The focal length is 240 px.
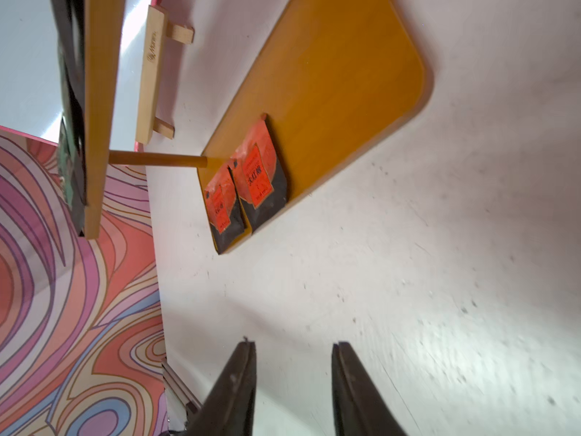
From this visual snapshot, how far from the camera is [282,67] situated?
21.3cm

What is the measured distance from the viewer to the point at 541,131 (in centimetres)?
10.4

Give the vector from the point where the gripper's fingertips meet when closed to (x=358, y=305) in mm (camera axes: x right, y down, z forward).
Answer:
(48, 11, 88)

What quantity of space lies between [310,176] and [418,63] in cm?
9.8

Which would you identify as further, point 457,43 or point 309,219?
point 309,219

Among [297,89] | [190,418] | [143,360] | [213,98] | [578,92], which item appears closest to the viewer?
[578,92]

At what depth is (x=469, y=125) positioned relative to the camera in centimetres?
12.3

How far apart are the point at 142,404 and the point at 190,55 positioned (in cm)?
75.1

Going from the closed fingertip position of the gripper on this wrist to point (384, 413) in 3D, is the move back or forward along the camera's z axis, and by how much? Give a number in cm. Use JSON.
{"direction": "back", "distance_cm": 3.5}

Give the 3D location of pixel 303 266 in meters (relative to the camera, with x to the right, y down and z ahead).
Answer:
(0.012, 0.042, 0.227)

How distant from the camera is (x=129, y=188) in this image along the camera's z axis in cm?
66.0

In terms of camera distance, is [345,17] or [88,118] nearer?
[88,118]

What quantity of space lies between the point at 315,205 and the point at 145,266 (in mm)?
623

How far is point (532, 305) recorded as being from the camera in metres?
0.110

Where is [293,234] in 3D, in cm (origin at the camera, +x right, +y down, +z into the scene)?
(0.3, 1.4, 23.4)

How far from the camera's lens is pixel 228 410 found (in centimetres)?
6.3

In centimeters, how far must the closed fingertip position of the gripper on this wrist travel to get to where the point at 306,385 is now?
17.1

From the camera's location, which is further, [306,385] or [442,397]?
[306,385]

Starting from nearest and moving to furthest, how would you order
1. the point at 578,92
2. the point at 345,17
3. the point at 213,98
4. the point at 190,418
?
the point at 578,92 → the point at 345,17 → the point at 213,98 → the point at 190,418

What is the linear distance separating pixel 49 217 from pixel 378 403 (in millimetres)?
747

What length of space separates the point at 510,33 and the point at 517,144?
0.048 m

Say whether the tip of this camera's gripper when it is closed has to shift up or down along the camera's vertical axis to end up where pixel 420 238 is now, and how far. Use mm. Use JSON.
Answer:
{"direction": "up", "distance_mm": 39}

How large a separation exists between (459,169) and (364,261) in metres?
0.081

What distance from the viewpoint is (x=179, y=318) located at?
1.715 ft

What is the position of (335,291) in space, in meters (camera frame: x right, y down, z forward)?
(0.037, 0.057, 0.200)

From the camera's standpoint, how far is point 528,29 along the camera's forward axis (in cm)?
10.5

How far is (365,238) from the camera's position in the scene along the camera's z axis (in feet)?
0.574
